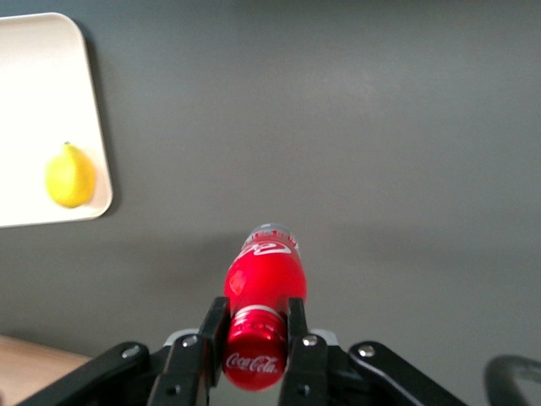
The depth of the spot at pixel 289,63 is four hundred twenty-nine millimetres.
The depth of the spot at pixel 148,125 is four hundred forty-four millimetres.
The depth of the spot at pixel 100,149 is four hundred forty-six millimetres.
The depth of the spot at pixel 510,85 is four hundred twenty-eight millimetres.
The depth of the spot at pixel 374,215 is four hundred sixty-three millimetres.
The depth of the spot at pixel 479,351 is four hundred ninety-eight millimetres.
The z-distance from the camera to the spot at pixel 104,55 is four hundred twenty-eight millimetres.
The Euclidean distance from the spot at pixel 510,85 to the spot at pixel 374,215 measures two hundred forty-six millimetres.
